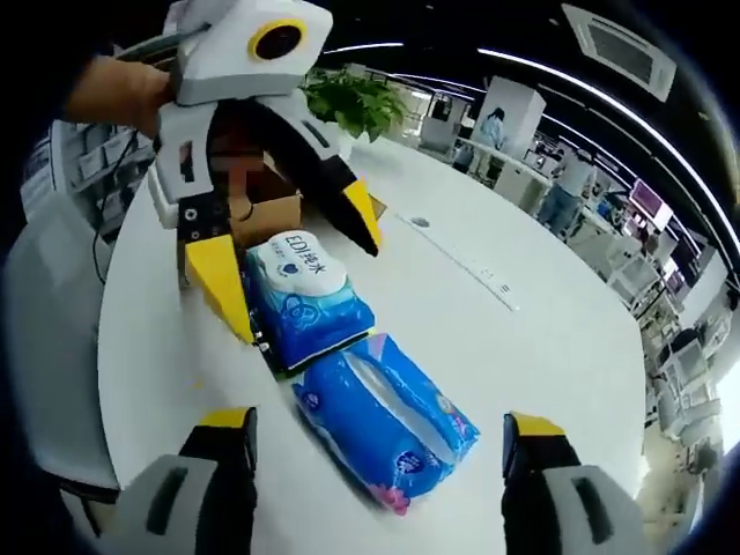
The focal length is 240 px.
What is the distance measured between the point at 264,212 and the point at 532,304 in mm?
442

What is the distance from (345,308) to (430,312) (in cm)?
13.3

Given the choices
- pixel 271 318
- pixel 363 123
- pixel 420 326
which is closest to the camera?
pixel 271 318

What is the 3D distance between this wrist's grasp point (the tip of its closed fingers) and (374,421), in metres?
0.038

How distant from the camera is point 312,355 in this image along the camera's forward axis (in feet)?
0.687

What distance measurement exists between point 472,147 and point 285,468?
4.060 metres

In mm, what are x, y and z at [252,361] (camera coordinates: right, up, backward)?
(-126, -62, -212)

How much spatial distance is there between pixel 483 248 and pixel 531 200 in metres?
3.038

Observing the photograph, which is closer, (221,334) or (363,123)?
(221,334)

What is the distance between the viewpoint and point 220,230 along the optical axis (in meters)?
0.081

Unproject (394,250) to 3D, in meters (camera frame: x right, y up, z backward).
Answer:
(0.023, 0.078, -0.385)

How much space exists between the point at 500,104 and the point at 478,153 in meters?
2.130

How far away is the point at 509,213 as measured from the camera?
69.9 centimetres

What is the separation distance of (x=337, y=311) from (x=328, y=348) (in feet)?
0.119

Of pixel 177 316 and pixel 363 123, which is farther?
pixel 363 123

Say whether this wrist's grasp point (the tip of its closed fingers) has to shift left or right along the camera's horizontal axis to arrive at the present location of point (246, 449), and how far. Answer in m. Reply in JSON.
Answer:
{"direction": "left", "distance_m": 0.062}

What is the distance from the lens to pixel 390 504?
0.417 ft

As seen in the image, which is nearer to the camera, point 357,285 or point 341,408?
point 341,408

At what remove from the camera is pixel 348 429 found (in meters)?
0.149

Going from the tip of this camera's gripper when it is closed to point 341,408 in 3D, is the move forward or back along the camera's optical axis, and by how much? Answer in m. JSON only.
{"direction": "forward", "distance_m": 0.028}

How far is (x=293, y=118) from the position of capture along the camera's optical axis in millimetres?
108

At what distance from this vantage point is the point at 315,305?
0.204 meters

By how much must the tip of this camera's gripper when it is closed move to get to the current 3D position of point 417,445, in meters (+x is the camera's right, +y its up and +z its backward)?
(0.014, -0.043, -0.013)

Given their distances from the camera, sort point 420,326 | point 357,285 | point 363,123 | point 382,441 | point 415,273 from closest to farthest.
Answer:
point 382,441 → point 420,326 → point 357,285 → point 415,273 → point 363,123

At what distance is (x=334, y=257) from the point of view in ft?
1.127

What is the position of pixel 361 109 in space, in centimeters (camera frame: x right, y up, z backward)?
(-5.6, 54.8, -54.6)

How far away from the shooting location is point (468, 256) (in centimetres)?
42.7
